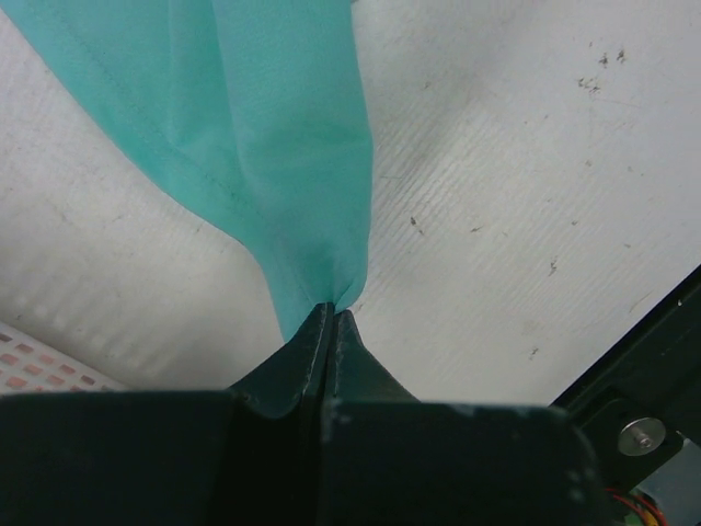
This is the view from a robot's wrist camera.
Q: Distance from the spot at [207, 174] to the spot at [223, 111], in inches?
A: 1
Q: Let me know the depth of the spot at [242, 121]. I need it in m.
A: 0.18
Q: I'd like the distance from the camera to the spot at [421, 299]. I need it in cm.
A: 23
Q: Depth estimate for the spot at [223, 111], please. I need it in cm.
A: 18
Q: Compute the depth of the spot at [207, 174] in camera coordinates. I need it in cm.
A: 19
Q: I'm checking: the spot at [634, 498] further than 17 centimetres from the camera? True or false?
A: True
